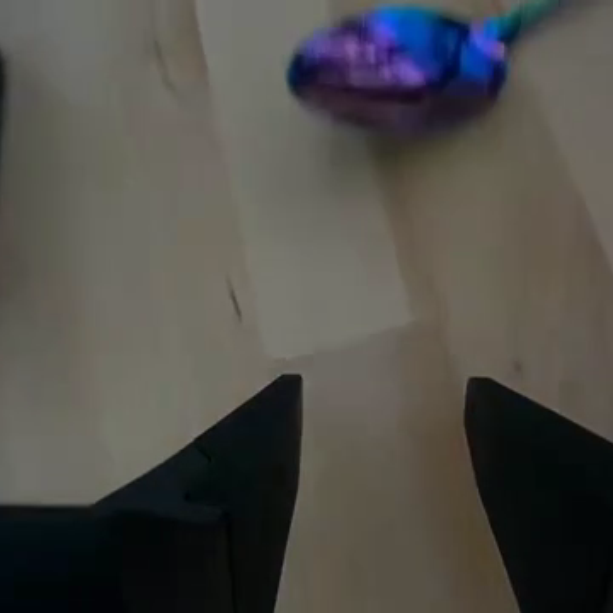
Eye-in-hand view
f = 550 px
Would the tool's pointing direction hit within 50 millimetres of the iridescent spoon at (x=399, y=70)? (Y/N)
N

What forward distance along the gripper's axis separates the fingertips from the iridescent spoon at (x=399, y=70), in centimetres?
5.0 centimetres

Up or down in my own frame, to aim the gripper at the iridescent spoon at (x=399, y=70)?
up

